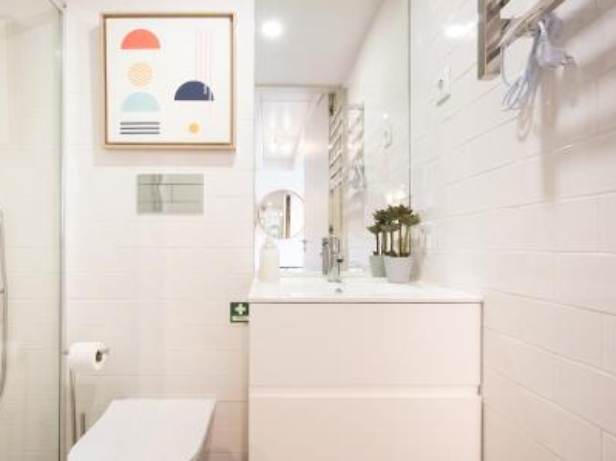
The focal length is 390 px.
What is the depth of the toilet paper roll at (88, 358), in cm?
148.2
